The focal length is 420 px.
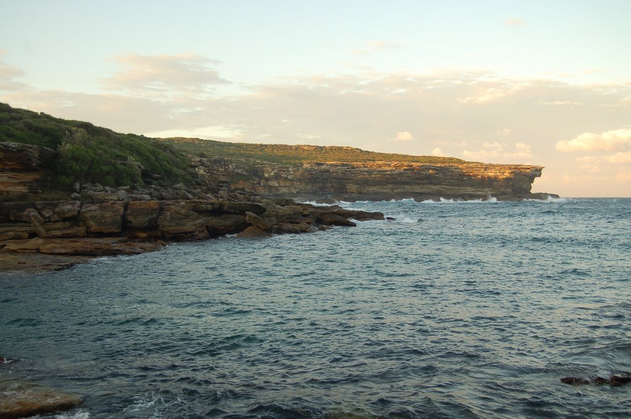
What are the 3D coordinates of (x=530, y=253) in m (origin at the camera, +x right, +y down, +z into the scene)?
(14.33, 2.92, 28.28)

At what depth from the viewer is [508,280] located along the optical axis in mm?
19922

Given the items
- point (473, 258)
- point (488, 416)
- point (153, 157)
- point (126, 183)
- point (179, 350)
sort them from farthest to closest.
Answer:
point (153, 157) > point (126, 183) > point (473, 258) > point (179, 350) > point (488, 416)

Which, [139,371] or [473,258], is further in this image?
[473,258]

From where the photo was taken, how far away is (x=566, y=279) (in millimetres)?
19938

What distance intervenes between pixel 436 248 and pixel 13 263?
26.2m

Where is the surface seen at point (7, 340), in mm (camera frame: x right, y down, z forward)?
(-8779, 3736, 12062)

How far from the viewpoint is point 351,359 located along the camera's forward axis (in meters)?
10.9

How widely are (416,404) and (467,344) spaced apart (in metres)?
3.97

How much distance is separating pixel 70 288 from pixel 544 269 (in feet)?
75.4

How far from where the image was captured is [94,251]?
26.2 meters

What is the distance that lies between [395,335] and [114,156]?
3904cm

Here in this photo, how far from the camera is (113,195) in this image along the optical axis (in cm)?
3338

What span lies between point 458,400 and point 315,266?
15524mm

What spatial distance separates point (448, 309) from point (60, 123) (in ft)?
137

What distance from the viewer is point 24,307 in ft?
50.1

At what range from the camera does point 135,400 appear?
8.73 metres

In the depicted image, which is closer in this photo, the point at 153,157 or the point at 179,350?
the point at 179,350

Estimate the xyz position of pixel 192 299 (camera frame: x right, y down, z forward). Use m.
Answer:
(-4.87, 3.59, 16.78)

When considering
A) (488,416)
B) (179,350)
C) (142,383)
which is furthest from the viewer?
(179,350)

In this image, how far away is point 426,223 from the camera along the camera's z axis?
52.6 m

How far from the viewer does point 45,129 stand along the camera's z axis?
36875 mm
